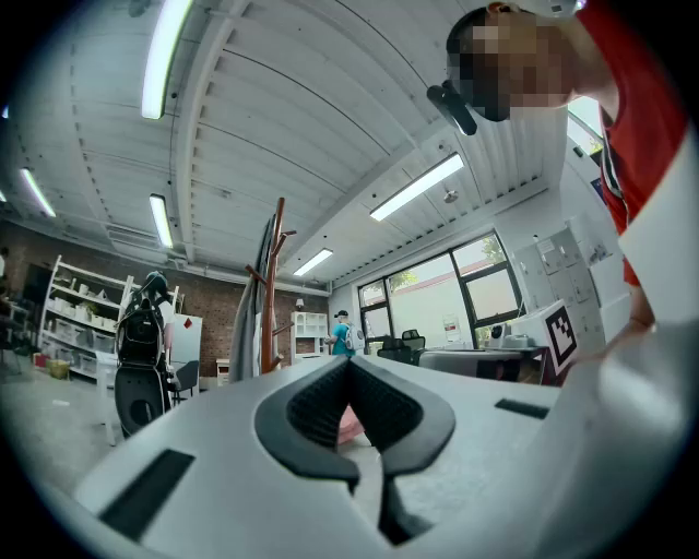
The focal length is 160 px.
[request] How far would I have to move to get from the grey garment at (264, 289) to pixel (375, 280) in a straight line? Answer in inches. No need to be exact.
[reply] 149
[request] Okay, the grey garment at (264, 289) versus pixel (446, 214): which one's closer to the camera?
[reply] grey garment at (264, 289)
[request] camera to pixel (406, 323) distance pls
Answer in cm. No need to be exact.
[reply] 339
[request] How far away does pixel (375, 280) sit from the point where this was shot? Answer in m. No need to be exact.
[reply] 4.19
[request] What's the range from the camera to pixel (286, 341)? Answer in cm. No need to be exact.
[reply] 353
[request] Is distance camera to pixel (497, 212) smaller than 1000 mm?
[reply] No
